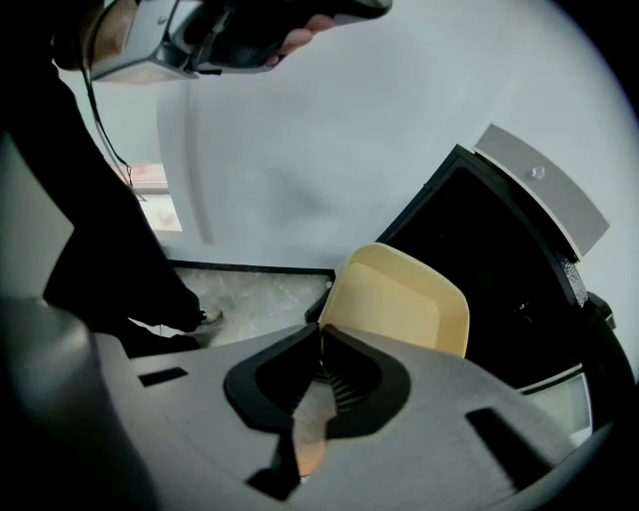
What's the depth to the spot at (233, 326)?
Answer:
0.760m
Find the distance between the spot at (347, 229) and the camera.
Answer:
0.810m
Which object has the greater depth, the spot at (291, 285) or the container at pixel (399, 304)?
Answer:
the spot at (291, 285)
